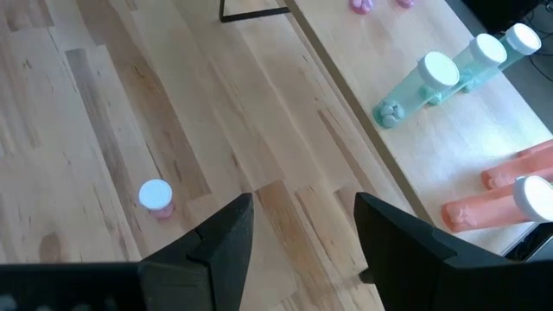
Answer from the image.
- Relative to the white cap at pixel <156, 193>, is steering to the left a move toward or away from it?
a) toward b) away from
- a)
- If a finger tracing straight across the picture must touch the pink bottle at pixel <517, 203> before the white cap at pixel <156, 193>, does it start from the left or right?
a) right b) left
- a)
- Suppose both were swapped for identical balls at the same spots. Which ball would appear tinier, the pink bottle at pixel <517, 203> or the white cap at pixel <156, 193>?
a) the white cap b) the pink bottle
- a)
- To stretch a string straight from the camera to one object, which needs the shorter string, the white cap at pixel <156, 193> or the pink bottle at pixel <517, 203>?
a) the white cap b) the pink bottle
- b)
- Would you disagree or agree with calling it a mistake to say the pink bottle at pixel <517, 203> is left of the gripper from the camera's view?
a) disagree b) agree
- b)
